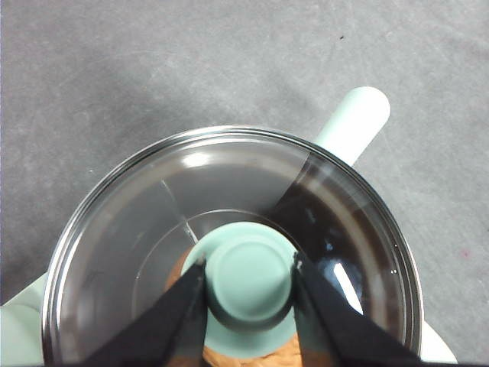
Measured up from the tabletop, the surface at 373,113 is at 119 millimetres.
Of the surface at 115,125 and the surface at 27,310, the surface at 27,310 is higher.
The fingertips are 179 millimetres off the tabletop.
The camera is 304 millimetres above the tabletop.
